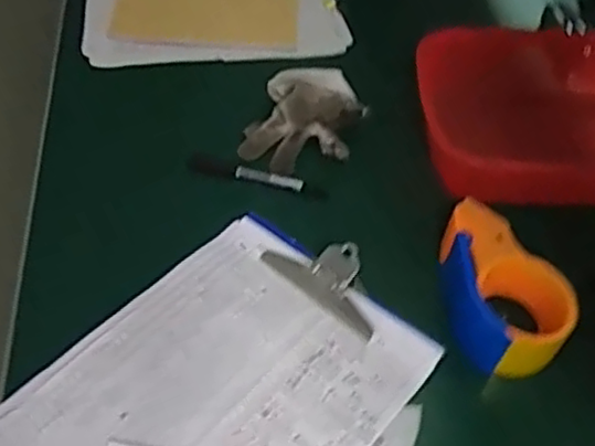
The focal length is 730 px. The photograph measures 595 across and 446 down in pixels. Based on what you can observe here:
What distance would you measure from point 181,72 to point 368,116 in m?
0.236

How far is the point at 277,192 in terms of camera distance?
2.382 feet

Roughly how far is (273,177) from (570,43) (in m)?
0.406

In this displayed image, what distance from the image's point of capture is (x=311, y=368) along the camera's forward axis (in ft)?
1.876

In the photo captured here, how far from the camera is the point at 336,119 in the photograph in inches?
29.93

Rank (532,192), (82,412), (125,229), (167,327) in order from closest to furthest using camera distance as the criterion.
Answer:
(82,412), (167,327), (532,192), (125,229)

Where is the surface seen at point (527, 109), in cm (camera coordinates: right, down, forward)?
(24.0, -11.8, 76.0)

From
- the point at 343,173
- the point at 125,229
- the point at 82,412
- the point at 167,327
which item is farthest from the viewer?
the point at 125,229

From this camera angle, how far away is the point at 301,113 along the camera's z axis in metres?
0.765

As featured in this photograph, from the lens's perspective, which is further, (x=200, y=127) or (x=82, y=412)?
(x=200, y=127)

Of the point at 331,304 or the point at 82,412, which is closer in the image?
the point at 82,412

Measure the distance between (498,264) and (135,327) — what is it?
29.8 cm

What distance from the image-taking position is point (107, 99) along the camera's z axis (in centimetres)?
84.0

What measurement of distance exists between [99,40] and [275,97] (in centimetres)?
23.1

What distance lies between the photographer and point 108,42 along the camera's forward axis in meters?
0.858

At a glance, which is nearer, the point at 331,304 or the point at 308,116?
the point at 331,304

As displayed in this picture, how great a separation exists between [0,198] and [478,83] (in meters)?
1.353

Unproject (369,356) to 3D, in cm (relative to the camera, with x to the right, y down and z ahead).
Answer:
(5.7, 10.6, 58.2)

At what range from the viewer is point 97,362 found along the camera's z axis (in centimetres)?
56.0

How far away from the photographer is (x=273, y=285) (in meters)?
0.623

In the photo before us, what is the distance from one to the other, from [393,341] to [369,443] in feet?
0.300

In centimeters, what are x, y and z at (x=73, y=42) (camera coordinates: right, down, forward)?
(-25.6, -20.7, 84.1)

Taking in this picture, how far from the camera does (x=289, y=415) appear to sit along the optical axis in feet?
1.774
